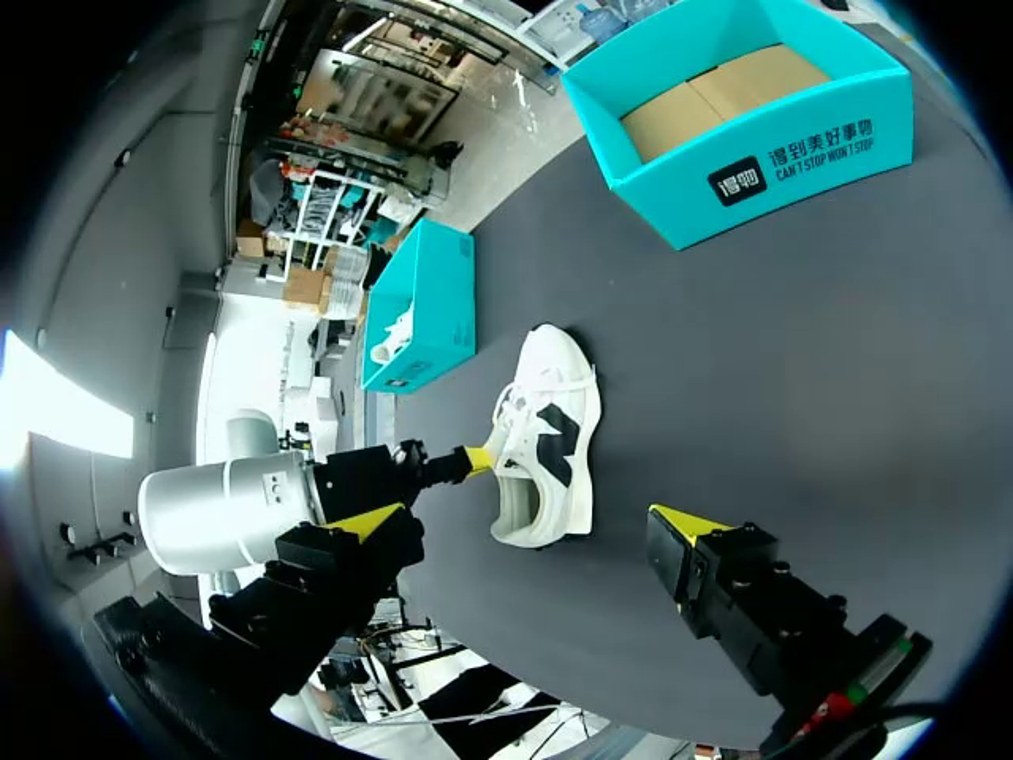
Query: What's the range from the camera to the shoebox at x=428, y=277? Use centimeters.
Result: Approximately 60.3 centimeters.
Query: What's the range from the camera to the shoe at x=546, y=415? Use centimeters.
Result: Approximately 39.4 centimeters.
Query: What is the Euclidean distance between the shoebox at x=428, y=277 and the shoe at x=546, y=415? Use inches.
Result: Approximately 15.4 inches.
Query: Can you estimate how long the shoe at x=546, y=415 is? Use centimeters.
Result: Approximately 28.0 centimeters.
